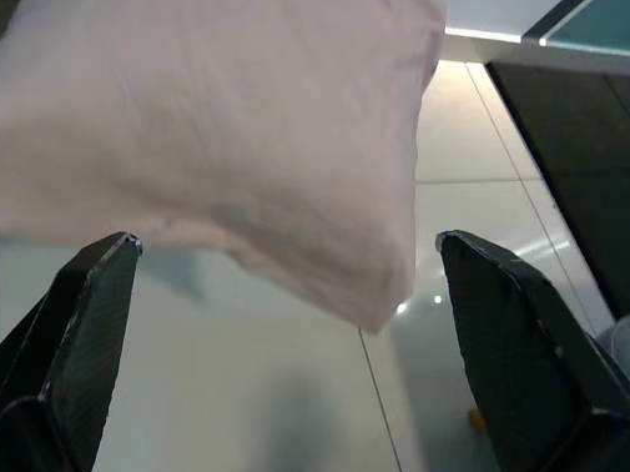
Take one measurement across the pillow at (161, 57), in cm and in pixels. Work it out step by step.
True size ≈ 33.8 cm
Endpoints: (11, 22), (417, 119)
Size in the image = √((417 - 11)² + (119 - 22)²) = 417 px
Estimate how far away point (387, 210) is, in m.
0.44
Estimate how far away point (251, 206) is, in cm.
41.4
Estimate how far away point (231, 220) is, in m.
0.44
